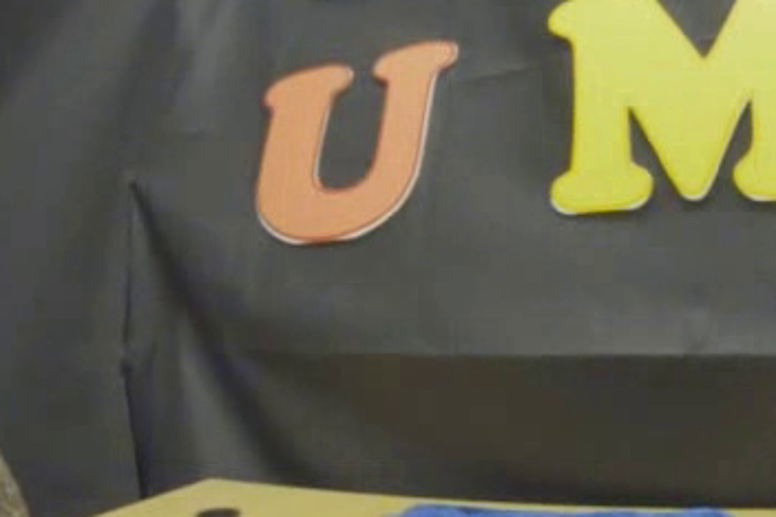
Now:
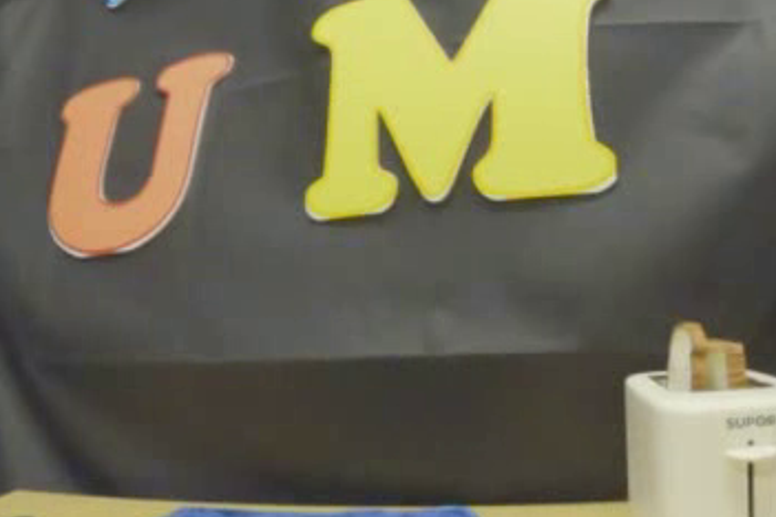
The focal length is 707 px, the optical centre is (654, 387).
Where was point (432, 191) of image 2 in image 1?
[690, 189]
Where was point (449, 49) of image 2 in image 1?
[701, 47]
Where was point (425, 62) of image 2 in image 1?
[676, 59]
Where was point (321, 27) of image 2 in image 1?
[558, 19]
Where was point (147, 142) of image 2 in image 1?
[366, 130]
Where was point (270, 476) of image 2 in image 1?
[506, 472]
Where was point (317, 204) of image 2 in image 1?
[565, 198]
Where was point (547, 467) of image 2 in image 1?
out of view
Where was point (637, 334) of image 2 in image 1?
out of view
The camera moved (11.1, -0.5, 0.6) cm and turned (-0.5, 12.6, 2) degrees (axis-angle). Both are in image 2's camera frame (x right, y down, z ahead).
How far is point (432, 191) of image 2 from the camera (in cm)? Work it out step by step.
Same point in image 1: (690, 189)
Lens distortion: too large to triangulate
Depth ≈ 70.5 cm
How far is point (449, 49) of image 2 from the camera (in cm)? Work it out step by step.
Same point in image 1: (701, 47)
Lens distortion: too large to triangulate
Depth ≈ 69.0 cm
